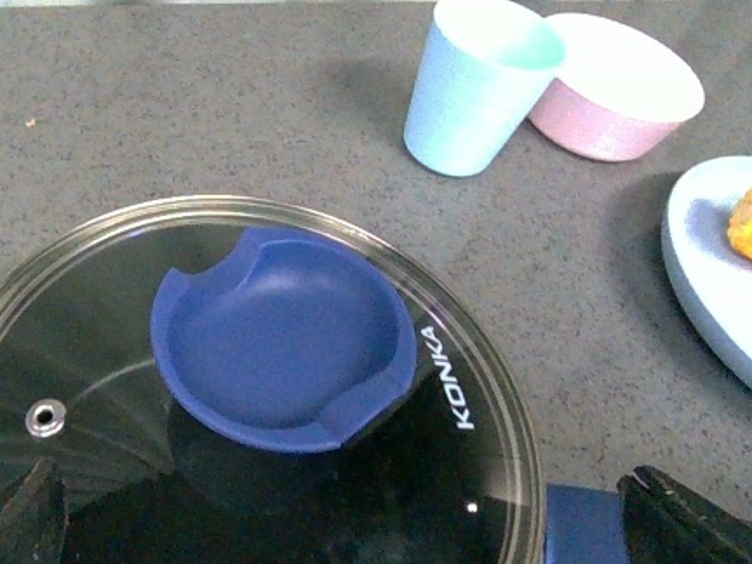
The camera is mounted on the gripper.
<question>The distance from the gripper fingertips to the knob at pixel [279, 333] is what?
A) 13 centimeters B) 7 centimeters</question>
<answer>B) 7 centimeters</answer>
